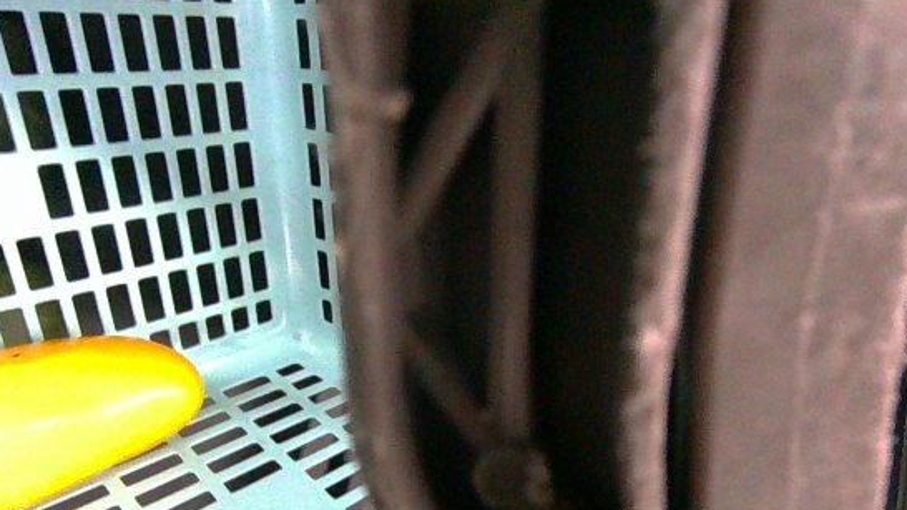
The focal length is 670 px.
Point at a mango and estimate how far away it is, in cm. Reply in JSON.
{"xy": [68, 422], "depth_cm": 24.7}
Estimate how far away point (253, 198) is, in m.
0.323
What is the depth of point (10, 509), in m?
0.243
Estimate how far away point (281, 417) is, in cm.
30.7
